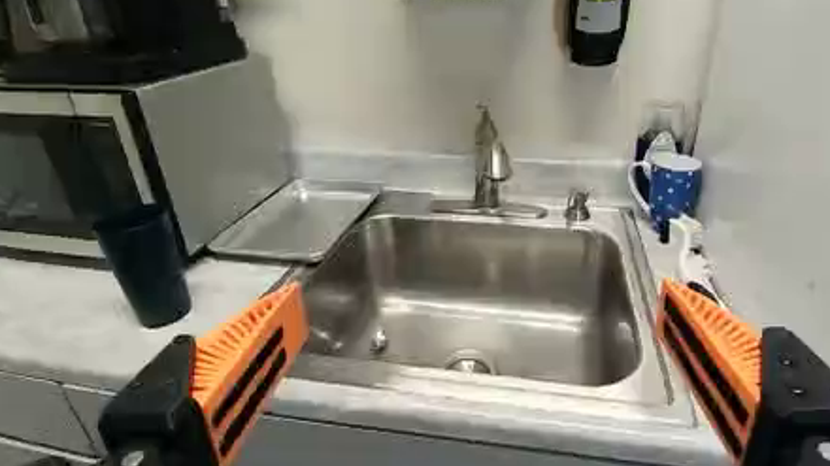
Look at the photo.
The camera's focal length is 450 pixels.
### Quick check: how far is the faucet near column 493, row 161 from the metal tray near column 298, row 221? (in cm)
That's roughly 47.4cm.

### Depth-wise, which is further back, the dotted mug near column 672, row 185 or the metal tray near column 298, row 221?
The metal tray.

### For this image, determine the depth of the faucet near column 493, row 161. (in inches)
The depth is 28.5in.

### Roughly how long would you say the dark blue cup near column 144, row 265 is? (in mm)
It's about 174mm long.

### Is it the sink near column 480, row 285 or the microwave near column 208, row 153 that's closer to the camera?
Should be the microwave.

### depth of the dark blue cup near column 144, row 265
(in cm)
Roughly 60.1cm.

